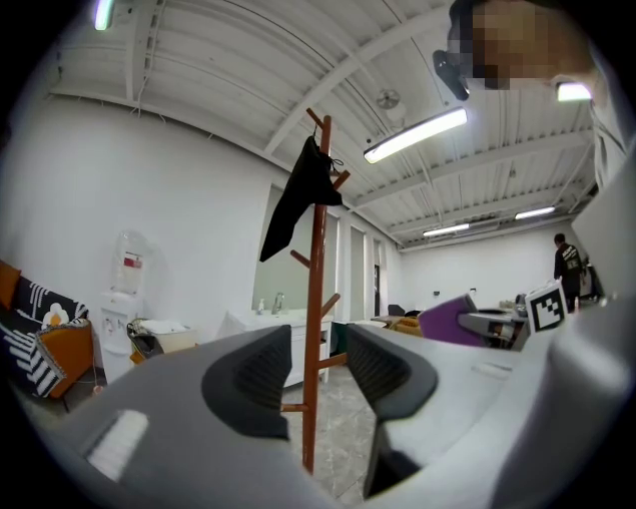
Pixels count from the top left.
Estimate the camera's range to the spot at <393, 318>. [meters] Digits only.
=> 2.64
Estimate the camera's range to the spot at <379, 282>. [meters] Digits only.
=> 3.86
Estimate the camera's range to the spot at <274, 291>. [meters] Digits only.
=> 1.74
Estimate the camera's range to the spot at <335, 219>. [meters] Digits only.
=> 2.87
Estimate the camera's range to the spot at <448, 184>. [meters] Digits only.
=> 1.98
